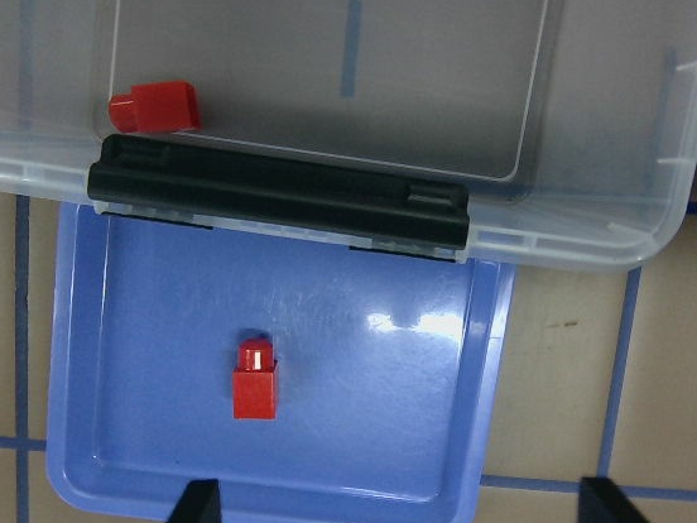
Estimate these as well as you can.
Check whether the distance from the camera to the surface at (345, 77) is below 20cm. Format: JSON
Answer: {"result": false}
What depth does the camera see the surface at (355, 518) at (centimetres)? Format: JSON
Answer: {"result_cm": 46.2}
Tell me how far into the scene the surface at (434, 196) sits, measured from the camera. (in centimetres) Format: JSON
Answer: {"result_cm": 28.3}
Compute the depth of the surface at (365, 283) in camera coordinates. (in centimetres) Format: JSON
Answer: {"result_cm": 45.7}
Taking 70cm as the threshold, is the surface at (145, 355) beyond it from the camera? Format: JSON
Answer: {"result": false}
